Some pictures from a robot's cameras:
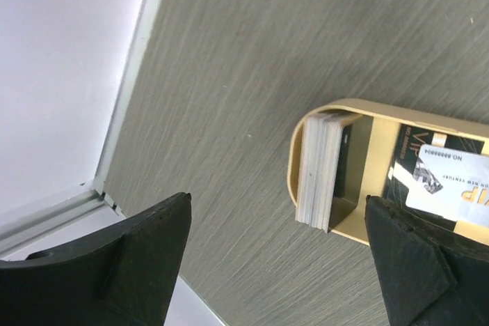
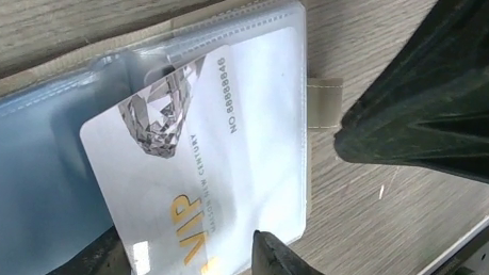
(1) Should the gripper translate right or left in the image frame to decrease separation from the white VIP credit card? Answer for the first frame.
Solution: right
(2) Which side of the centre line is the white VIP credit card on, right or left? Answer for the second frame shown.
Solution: left
